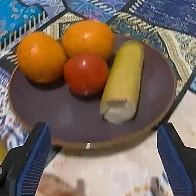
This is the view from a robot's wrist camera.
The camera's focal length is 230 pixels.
The width across the yellow banana seen at (123, 83) works out to 3.5 cm.
The red tomato seen at (86, 74) is roughly 4.9 cm across.
By my estimate, the red tomato seen at (86, 74) is 23.2 cm from the camera.
